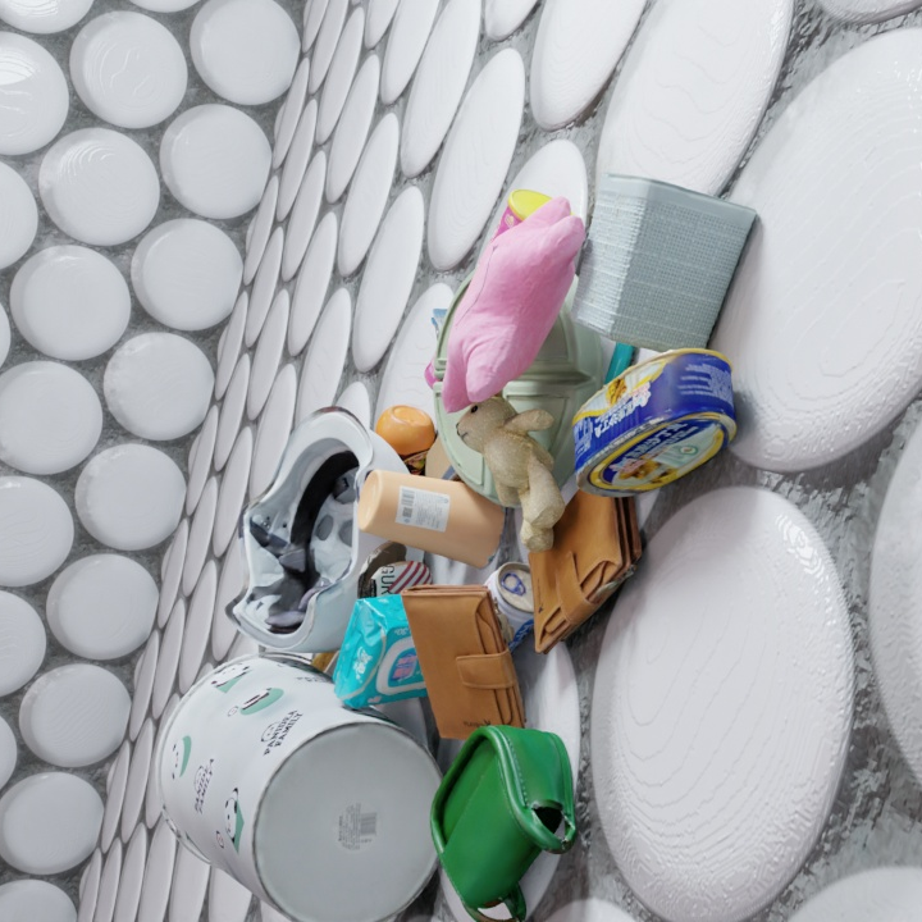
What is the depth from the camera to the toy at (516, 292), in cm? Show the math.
Opposite edges: (558, 198), (458, 411)
Physical size across the line of sight ≈ 18.6 cm
Apparent size = √((558 − 458)² + (411 − 198)²) = 235 px
Focal length ≈ 1180 px
Depth = focal length × physical size / apparent size = 1180 × 18.6 / 235 = 93.4 cm
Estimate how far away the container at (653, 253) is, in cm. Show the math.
Opposite edges: (679, 186), (630, 346)
Physical size across the line of sight ≈ 11.9 cm
Apparent size = √((679 − 630)² + (346 − 186)²) = 167 px
Depth = focal length × physical size / apparent size = 1180 × 11.9 / 167 = 84.1 cm
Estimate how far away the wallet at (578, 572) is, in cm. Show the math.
Opposite edges: (635, 503), (533, 638)
Physical size across the line of sight ≈ 12.8 cm
Apparent size = √((635 − 533)² + (638 − 503)²) = 169 px
Depth = focal length × physical size / apparent size = 1180 × 12.8 / 169 = 89.4 cm
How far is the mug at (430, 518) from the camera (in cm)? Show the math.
Opposite edges: (359, 491), (501, 536)
Physical size across the line of sight ≈ 13.8 cm
Apparent size = √((501 − 359)² + (536 − 491)²) = 149 px
Depth = focal length × physical size / apparent size = 1180 × 13.8 / 149 = 109.3 cm
